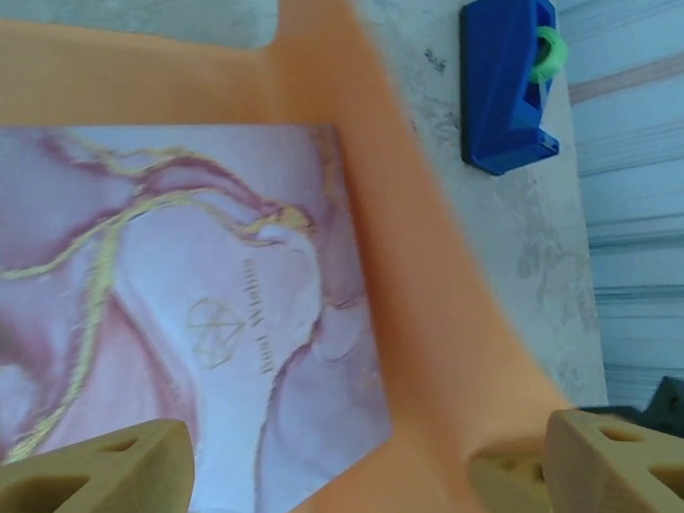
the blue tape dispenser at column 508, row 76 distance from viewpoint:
0.42 metres.
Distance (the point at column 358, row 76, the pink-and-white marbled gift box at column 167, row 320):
0.13 metres.
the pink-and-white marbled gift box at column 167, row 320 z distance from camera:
0.17 metres.
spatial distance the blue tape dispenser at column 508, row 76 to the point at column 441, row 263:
0.28 metres.
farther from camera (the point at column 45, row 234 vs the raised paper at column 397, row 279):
The raised paper at column 397, row 279.
